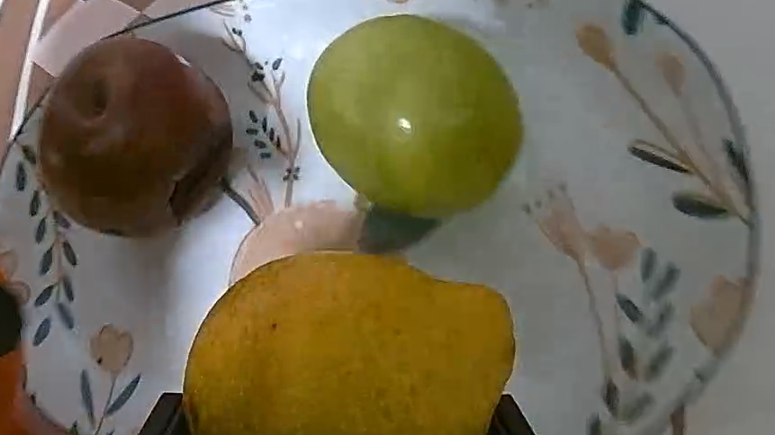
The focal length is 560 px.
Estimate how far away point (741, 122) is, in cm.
14.7
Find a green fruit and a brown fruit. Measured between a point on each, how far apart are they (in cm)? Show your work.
Green fruit: at (416, 119), depth ≈ 13.0 cm
Brown fruit: at (136, 138), depth ≈ 15.0 cm
Difference in the image plane ≈ 7.6 cm
Depth difference = 15.0 − 13.0 = 2.0 cm
Distance = √(difference in the image plane² + depth difference²) = √(7.6² + 2.0²) = 7.9 cm
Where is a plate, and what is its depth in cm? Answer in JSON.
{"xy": [616, 240], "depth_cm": 15.0}
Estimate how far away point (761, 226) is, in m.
0.142
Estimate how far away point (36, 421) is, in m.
0.224
